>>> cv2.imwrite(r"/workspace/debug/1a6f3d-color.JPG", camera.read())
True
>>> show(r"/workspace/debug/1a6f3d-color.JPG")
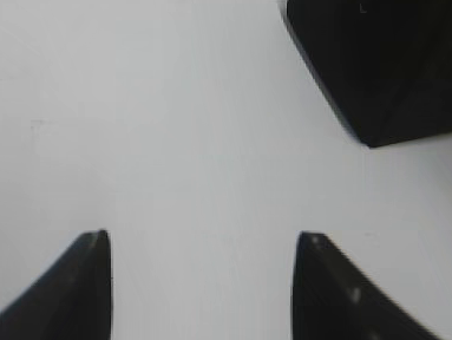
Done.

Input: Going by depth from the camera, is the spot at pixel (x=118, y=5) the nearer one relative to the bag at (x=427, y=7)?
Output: nope
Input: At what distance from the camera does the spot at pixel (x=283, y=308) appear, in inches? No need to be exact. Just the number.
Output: 14
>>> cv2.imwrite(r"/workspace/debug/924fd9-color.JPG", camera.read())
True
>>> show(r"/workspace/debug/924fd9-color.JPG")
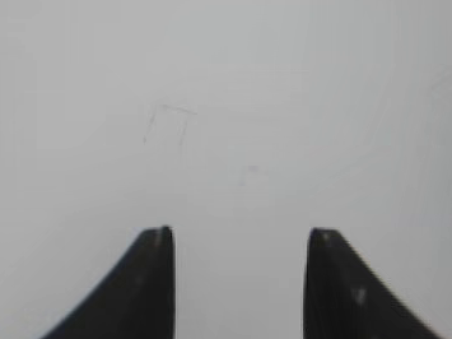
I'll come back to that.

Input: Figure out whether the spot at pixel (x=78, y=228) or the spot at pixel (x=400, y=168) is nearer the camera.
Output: spot at pixel (x=78, y=228)
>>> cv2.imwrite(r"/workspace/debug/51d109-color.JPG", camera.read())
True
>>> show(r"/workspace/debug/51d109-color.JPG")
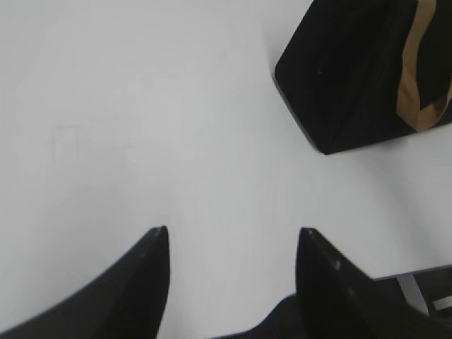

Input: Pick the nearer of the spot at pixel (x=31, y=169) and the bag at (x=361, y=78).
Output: bag at (x=361, y=78)
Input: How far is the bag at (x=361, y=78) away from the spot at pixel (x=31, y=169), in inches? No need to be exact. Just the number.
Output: 13
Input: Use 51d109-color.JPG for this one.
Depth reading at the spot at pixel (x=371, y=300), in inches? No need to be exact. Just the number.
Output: 3
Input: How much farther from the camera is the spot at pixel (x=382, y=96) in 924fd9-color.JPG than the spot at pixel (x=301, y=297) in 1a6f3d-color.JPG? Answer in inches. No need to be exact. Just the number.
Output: 14
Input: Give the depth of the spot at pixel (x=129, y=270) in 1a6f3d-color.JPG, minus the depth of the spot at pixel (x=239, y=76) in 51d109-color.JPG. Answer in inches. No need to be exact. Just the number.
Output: -5
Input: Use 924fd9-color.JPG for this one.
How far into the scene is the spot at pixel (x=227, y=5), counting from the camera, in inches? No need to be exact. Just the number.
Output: 20
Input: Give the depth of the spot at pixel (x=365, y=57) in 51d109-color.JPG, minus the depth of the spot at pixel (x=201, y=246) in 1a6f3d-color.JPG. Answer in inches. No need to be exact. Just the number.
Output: -2
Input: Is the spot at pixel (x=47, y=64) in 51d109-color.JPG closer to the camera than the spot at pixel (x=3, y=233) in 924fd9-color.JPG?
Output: nope
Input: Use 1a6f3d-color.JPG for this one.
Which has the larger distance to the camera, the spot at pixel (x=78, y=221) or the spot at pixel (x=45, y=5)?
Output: spot at pixel (x=45, y=5)
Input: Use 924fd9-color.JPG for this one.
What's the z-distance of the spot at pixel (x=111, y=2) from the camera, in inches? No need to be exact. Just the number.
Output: 20
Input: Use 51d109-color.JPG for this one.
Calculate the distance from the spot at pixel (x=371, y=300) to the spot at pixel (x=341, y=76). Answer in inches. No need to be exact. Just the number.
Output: 12
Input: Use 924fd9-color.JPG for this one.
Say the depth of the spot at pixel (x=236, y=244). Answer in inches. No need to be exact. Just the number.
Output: 15
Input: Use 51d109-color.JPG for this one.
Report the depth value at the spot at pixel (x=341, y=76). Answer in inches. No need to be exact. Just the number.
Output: 13
